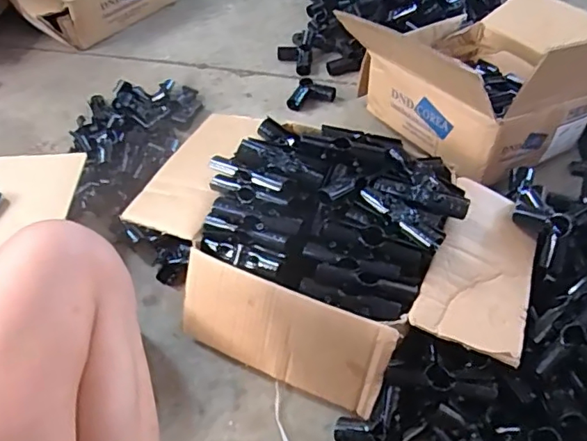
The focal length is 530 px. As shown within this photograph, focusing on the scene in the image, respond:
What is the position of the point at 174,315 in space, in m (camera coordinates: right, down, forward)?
(-0.182, 0.145, 0.841)

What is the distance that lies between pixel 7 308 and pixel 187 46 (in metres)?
0.983

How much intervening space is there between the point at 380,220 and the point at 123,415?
0.383 m

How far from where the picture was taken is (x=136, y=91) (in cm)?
112.0

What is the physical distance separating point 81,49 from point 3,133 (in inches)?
12.04

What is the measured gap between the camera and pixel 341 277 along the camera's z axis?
2.299 ft

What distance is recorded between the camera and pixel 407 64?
3.397 feet

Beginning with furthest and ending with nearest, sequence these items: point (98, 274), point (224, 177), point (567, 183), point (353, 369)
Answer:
point (567, 183)
point (224, 177)
point (353, 369)
point (98, 274)

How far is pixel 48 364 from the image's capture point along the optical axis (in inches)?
18.53

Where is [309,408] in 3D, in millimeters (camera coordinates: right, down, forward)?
(22, 257, 755)

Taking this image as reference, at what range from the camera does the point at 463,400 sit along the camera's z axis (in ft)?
2.159

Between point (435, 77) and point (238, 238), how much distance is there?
0.551 metres

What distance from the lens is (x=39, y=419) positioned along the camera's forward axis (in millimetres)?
458

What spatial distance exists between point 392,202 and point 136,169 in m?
0.491

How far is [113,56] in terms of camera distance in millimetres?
1293

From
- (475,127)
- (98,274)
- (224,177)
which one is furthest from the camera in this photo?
(475,127)

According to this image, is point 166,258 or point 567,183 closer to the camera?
point 166,258

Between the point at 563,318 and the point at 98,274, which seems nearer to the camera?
the point at 98,274

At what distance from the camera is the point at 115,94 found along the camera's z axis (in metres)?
1.128

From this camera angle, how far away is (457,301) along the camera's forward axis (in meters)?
0.688

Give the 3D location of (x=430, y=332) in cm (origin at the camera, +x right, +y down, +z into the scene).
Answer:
(17.0, 13.8, 66.9)

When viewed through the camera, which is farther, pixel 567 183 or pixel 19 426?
pixel 567 183

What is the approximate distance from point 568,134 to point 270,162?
558mm
